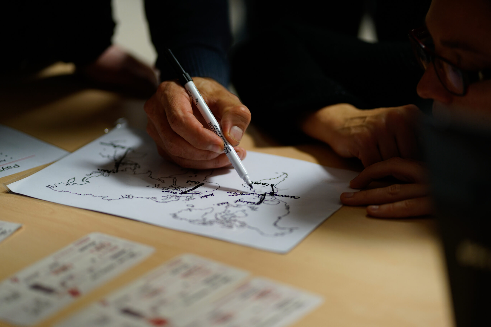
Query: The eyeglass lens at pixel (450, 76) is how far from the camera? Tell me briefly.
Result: About 48.1 cm from the camera.
